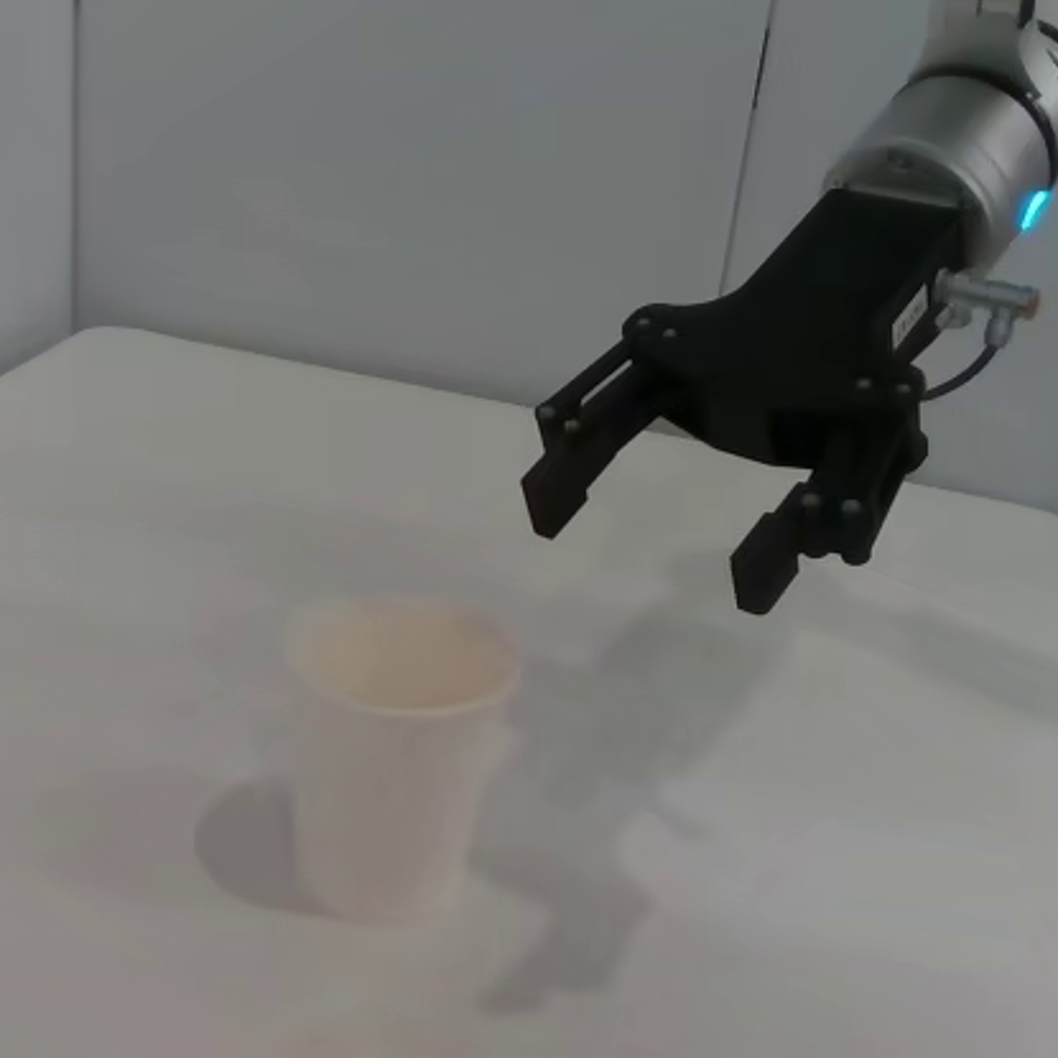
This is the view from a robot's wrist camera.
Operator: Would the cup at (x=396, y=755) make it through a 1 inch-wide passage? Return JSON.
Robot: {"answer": false}
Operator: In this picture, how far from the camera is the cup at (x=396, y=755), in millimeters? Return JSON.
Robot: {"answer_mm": 446}
